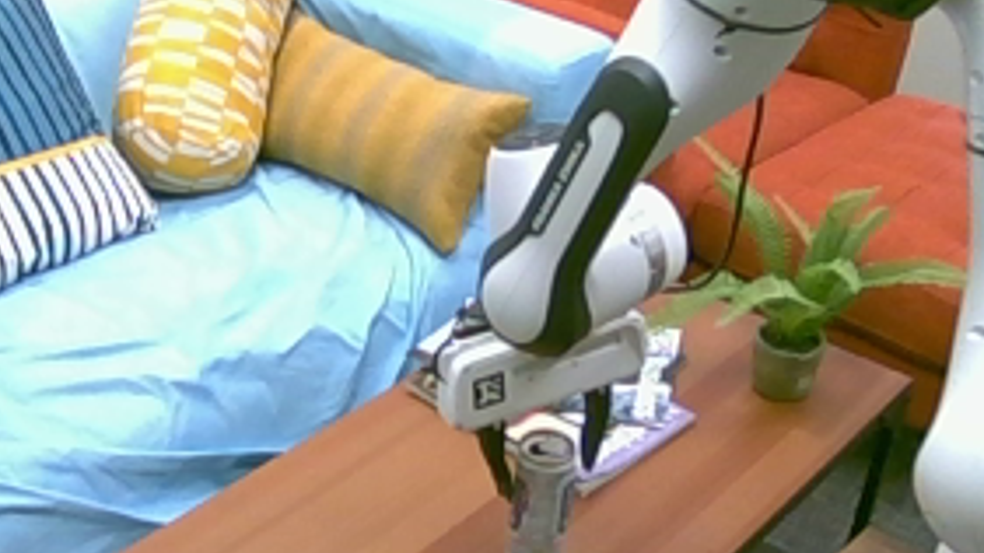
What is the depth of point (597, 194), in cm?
95.5
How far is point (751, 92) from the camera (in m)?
0.917
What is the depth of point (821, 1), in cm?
86.8
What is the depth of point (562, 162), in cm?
96.7
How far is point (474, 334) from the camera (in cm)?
119.3
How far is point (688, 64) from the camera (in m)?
0.898
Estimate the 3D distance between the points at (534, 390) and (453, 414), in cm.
7.8
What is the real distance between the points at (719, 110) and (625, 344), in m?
0.358
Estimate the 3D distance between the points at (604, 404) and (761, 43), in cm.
46.1
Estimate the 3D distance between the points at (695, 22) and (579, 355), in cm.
40.2
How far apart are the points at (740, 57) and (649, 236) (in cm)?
19.8
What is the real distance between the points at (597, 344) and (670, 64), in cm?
37.5
